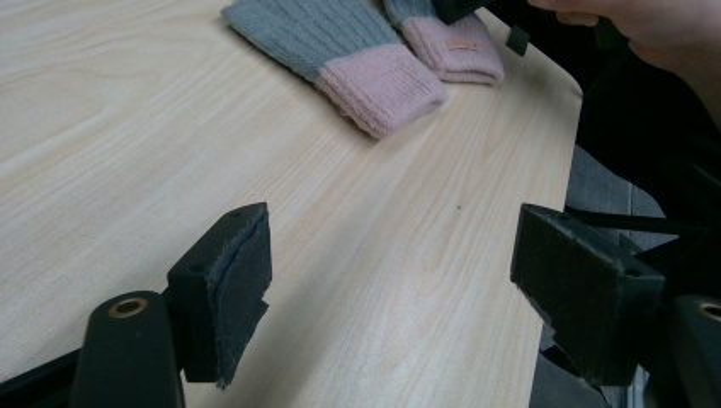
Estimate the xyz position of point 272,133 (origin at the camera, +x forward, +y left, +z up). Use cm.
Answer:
(18.5, 4.4, 3.6)

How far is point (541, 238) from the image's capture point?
89 millimetres

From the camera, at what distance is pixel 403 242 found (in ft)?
0.604

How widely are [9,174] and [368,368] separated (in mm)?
149

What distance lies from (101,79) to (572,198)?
1.527m

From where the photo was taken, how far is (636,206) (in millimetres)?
1497

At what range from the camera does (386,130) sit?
19.5 centimetres

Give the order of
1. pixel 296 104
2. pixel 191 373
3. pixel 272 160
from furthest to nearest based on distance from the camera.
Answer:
pixel 296 104 > pixel 272 160 > pixel 191 373

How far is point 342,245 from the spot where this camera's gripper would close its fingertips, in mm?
60

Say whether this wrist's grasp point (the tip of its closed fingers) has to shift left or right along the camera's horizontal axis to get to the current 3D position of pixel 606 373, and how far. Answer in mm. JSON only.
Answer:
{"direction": "right", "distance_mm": 38}

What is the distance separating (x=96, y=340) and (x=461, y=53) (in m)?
0.272

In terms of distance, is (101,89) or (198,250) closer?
(198,250)

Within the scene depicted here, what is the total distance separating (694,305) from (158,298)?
9.4cm

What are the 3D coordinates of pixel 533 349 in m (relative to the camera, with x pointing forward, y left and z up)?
(0.183, -0.086, -0.073)

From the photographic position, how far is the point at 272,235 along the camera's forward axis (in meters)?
0.158

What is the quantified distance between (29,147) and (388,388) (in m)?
0.165

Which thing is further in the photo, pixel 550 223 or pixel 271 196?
pixel 271 196

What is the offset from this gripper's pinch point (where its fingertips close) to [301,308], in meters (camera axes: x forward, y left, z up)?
(0.034, 0.033, -0.034)

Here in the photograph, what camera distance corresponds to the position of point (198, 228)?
0.483 ft

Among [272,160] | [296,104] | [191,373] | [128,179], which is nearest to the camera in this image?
[191,373]

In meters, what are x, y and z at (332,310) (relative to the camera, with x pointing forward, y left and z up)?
(0.153, 0.012, -0.044)

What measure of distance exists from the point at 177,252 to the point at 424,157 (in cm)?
14.3

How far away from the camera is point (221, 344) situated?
0.230 ft

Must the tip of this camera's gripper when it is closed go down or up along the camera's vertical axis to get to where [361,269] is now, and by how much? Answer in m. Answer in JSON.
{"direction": "down", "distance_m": 0.022}

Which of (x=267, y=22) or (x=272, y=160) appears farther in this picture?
(x=267, y=22)

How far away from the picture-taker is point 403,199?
19.8 cm

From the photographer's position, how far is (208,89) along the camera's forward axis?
0.183 m
